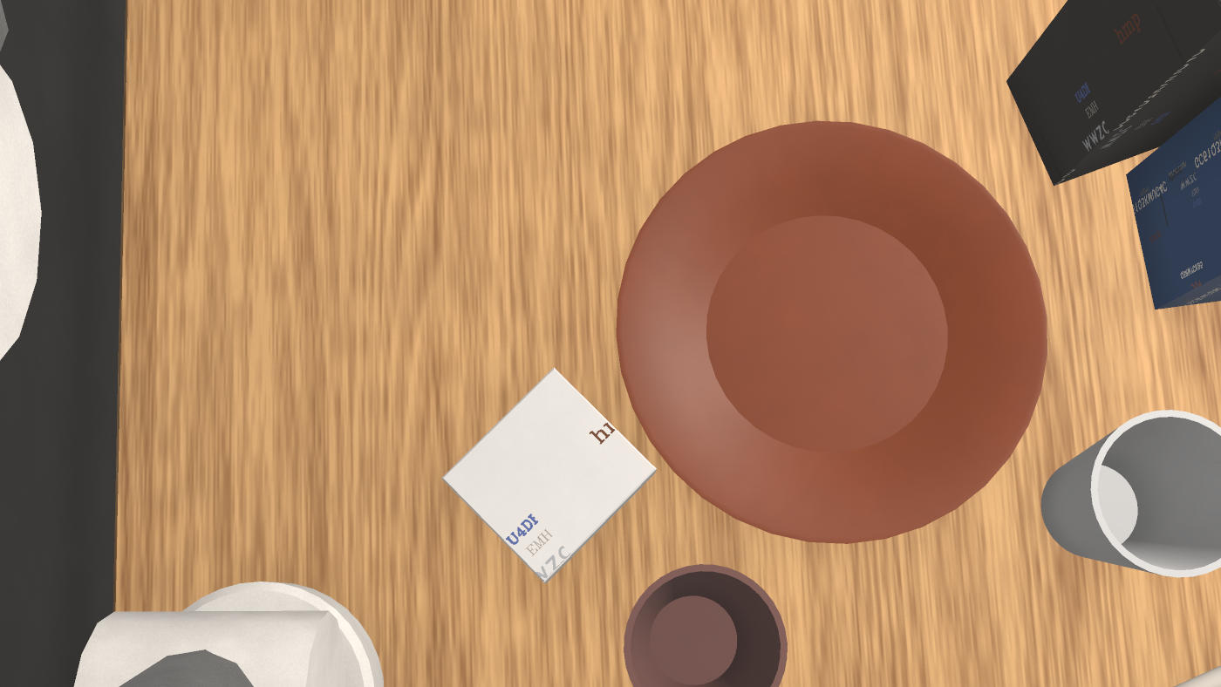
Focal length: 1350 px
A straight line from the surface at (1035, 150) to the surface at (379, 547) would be 400 millimetres long.
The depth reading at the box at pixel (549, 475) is 661 millimetres.
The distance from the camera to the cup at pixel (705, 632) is 669 millimetres.
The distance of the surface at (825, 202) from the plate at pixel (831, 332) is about 69 millimetres.
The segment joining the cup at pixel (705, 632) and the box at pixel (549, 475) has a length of 110 millimetres.
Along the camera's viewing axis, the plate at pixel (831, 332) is 696 millimetres out.
